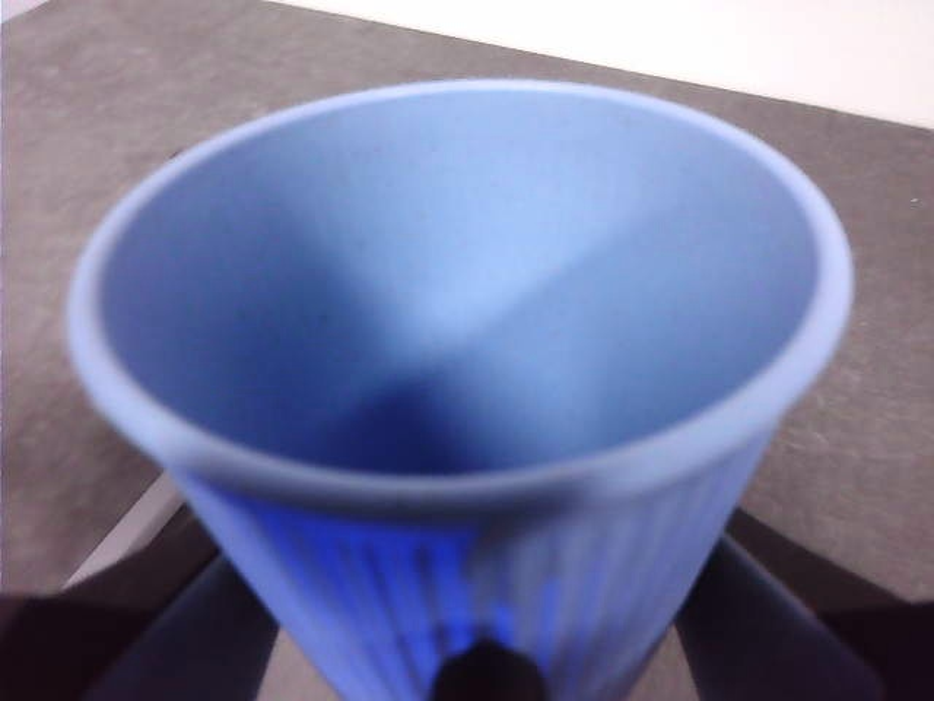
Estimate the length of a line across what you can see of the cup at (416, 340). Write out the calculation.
Real span ≈ 8.2 cm
Edge pixels: (146, 180), (724, 523)
Apparent span = √((724 − 146)² + (523 − 180)²) = 672 px
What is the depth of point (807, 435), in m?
0.374
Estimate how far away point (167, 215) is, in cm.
8.7
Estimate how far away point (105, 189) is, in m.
0.526
